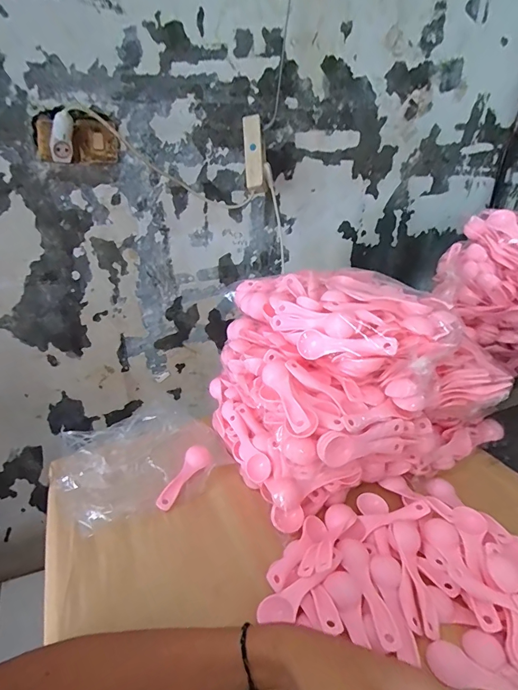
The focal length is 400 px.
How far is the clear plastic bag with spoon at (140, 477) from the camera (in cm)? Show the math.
Opposite edges: (55, 487), (220, 437)
Real size parallel to the image plane ~ 25.1 cm
Size in pixels = sqrt((220 - 55)**2 + (487 - 437)**2) = 172 px
Depth = focal length * real size / size in pixels = 400 * 25.1 / 172 = 58.4 cm
